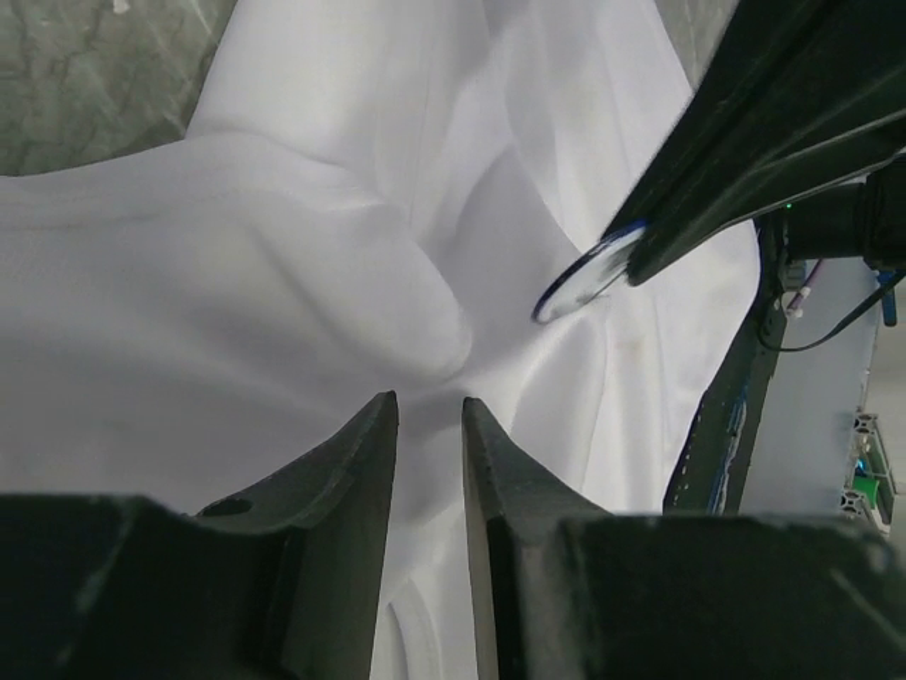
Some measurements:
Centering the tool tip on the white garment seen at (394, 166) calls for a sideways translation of 1.6 cm left.
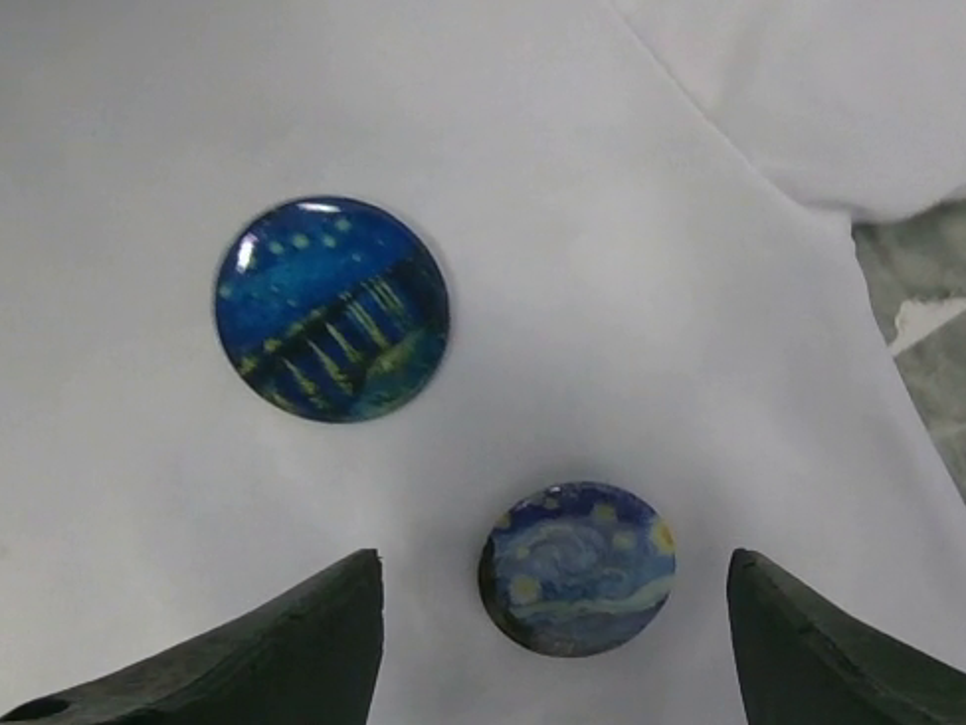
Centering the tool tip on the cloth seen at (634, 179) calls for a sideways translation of 1.5 cm right.
